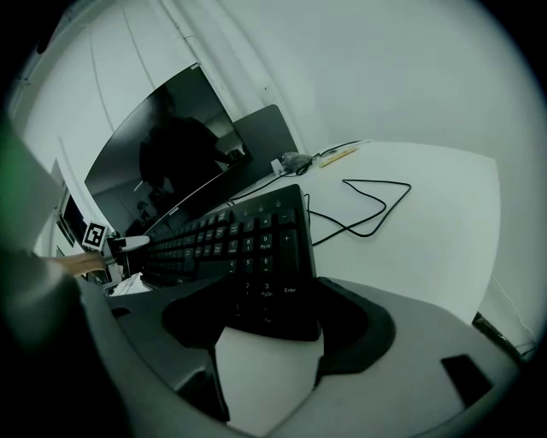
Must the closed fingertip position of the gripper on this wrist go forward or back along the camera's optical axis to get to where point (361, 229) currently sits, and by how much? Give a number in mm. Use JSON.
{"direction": "forward", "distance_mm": 38}

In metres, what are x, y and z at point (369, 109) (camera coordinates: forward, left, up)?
(0.309, -0.329, 0.367)

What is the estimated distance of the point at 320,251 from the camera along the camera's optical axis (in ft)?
0.496

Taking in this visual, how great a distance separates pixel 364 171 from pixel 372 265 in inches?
8.67

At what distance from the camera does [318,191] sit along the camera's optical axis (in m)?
0.263

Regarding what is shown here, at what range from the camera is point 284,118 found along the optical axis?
44.8 centimetres

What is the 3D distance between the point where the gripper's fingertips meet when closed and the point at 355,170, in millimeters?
290

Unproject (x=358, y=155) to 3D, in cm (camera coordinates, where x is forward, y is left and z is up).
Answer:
(31.7, -24.4, 17.4)

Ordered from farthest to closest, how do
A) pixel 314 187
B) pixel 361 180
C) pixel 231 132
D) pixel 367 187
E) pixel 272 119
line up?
pixel 272 119 → pixel 231 132 → pixel 314 187 → pixel 361 180 → pixel 367 187

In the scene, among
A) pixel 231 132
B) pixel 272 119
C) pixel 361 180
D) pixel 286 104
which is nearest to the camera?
pixel 361 180

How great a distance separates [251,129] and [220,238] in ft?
1.522

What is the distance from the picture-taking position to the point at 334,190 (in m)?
0.239

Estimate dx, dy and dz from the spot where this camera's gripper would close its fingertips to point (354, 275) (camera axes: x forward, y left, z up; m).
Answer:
(0.004, -0.086, -0.006)

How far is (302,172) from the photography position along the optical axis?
380 mm

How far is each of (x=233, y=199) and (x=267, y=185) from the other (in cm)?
14.2

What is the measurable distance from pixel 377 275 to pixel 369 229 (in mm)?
60

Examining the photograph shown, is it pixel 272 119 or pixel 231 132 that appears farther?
pixel 272 119

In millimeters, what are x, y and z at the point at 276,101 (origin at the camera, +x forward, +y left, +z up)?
(435, -9, 473)

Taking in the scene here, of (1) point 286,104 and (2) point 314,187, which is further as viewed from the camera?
(1) point 286,104

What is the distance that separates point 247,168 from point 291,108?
35.6 cm

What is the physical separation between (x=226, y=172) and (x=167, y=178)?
19.0 cm

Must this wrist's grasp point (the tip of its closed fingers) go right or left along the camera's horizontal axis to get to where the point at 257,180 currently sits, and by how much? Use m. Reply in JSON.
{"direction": "left", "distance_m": 0.062}

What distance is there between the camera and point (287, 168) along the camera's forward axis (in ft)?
1.491

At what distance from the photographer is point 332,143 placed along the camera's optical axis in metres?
0.566

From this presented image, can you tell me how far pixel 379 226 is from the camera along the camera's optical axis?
13.4 cm

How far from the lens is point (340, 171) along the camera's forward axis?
28.7cm
